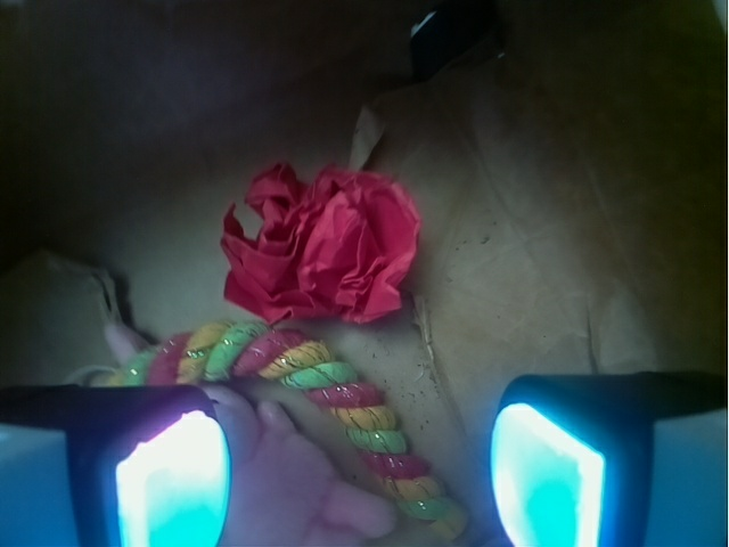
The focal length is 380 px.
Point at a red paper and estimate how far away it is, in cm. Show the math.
Position in the image: (333, 250)
Opposite edges: (222, 239), (414, 253)
Span in the image = √((414 − 222)² + (253 − 239)²) = 193 px
Physical span ≈ 5.3 cm
Depth = focal length × physical span ÷ span in the image = 380 × 5.3 ÷ 193 = 10.4 cm
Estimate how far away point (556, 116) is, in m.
0.12
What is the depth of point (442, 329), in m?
0.14
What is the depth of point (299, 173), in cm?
14.7
